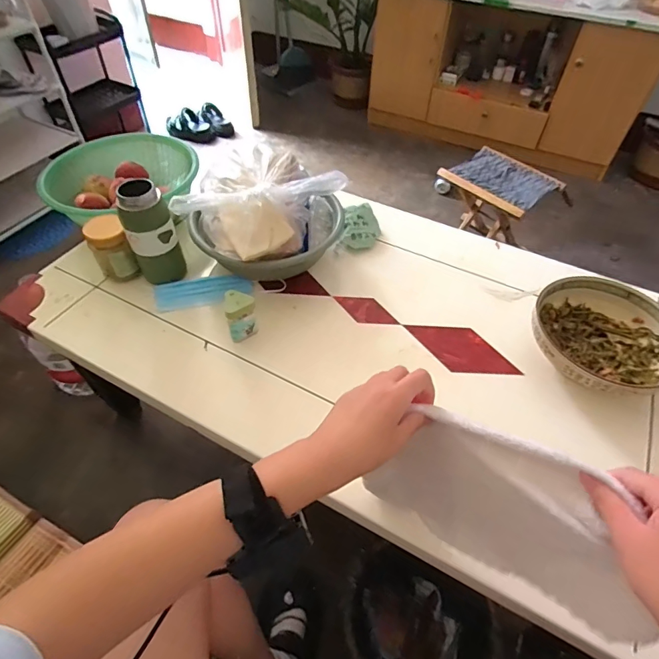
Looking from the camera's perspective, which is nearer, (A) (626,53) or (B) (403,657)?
(B) (403,657)

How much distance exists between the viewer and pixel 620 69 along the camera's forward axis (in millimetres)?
1510

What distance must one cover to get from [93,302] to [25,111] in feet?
3.82

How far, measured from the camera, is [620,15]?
1.46m

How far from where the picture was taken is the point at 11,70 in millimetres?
1373

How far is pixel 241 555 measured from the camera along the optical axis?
0.35 meters

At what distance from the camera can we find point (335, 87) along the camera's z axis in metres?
2.20

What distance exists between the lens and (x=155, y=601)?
1.044 ft

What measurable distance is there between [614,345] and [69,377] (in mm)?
1207

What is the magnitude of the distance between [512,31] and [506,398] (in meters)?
1.84

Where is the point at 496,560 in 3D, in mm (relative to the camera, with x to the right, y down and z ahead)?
(167, 231, 432)

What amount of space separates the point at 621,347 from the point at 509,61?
168.9 cm

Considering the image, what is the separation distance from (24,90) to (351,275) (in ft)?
4.32

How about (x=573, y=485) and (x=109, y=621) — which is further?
(x=573, y=485)

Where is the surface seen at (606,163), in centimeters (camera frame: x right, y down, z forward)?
(110.3, -66.1, 171.6)

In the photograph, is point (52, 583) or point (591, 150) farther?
point (591, 150)

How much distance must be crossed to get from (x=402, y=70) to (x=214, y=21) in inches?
42.37

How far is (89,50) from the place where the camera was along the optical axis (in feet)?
4.99

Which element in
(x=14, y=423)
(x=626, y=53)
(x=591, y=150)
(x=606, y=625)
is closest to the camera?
(x=606, y=625)

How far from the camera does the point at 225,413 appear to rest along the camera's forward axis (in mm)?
693

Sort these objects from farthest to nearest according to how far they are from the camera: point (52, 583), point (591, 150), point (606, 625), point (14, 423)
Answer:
1. point (591, 150)
2. point (14, 423)
3. point (606, 625)
4. point (52, 583)

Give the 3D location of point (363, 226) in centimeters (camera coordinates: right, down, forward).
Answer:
(7.0, -20.9, 87.3)

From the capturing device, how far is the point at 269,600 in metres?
0.81
